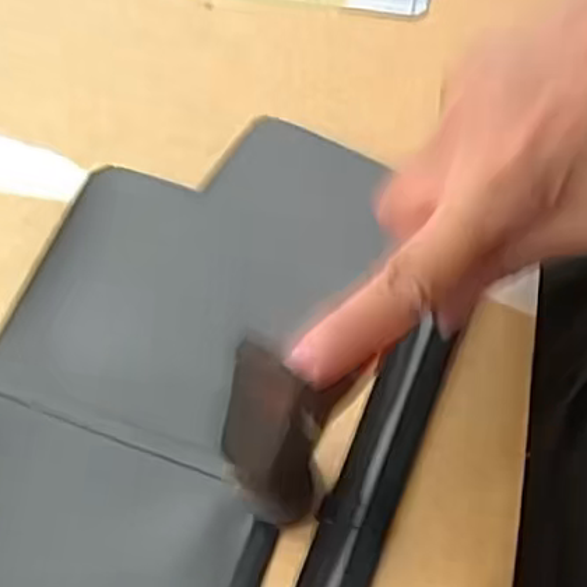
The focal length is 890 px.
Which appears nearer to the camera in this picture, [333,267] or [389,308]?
[389,308]

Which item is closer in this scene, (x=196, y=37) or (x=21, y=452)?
(x=21, y=452)

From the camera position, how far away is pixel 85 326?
1.129 ft

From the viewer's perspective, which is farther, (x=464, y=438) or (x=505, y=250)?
(x=464, y=438)

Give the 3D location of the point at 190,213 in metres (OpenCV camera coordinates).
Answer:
(-0.041, -0.032, 0.366)

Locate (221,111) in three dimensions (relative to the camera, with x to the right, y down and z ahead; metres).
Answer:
(-0.031, -0.078, 0.395)

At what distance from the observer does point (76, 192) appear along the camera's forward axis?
377mm

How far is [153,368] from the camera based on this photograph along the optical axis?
1.104 feet

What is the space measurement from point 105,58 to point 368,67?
0.116m

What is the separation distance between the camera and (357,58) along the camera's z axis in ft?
1.322

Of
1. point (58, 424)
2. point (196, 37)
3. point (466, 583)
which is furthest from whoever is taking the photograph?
point (196, 37)

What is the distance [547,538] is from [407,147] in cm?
17.9

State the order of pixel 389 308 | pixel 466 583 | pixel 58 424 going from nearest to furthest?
pixel 389 308
pixel 466 583
pixel 58 424

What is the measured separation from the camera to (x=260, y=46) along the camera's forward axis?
0.409 m

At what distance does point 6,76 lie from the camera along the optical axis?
0.406 m

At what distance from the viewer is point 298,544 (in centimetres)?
30.8

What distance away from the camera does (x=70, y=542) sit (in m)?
0.316

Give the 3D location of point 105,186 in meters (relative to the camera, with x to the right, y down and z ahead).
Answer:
(-0.077, -0.043, 0.376)

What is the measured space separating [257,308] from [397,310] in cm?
8.6

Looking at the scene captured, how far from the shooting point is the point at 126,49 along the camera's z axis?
0.407 meters

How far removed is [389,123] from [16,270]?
0.164m

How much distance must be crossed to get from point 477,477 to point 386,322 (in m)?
0.082

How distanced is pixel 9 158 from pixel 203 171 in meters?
0.082
